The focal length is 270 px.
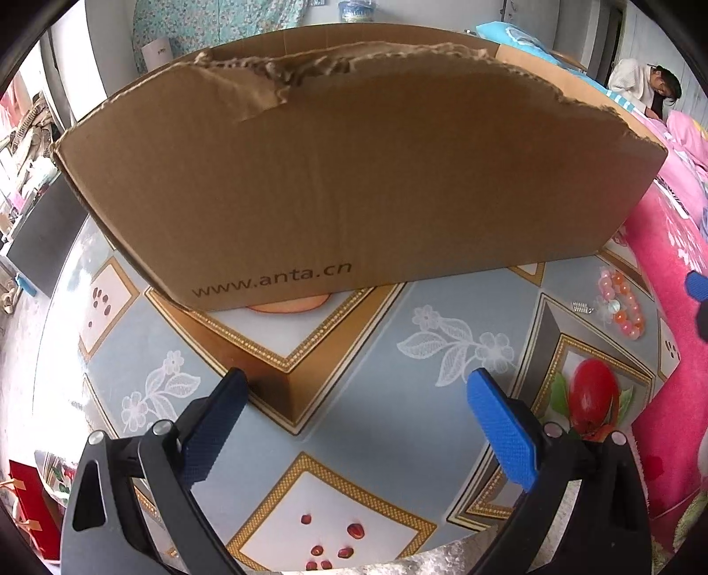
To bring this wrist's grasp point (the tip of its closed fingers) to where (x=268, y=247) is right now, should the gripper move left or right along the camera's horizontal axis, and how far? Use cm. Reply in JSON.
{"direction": "left", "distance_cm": 3.2}

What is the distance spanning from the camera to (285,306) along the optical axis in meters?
0.132

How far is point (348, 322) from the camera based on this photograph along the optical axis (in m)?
0.128

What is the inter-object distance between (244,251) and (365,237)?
47mm

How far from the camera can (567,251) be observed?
137 millimetres

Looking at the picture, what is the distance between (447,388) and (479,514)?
0.205 feet

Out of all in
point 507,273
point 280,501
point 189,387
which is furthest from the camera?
point 507,273

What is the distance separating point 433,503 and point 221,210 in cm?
13.5

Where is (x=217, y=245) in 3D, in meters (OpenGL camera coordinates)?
(-0.050, 0.019, -0.090)

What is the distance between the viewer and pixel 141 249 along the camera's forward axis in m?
0.081

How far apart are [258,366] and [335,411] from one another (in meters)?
0.041

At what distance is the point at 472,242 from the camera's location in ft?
0.379

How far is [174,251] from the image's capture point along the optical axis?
0.087 m

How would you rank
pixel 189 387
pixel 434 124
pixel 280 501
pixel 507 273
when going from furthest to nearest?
pixel 507 273
pixel 189 387
pixel 280 501
pixel 434 124

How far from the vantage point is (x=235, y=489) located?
87 mm

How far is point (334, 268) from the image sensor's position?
11.7cm

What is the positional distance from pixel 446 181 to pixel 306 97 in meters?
0.053

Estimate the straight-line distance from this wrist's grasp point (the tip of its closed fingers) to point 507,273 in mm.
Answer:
103

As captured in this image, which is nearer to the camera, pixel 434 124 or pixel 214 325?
pixel 434 124

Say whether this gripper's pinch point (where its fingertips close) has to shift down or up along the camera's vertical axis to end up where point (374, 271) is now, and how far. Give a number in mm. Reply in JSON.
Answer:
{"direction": "up", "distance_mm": 47}

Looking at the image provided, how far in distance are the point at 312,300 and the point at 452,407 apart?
83 mm

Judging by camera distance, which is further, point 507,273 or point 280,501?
point 507,273

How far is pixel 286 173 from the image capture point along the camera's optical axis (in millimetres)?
70

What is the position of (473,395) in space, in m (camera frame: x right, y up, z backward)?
(0.050, -0.040, -0.101)

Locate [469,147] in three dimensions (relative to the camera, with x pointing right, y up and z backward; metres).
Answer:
(0.036, 0.047, -0.069)

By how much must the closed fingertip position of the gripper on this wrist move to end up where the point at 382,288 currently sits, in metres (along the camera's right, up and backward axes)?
(0.015, 0.040, -0.006)

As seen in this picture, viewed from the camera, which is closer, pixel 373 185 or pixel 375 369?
pixel 373 185
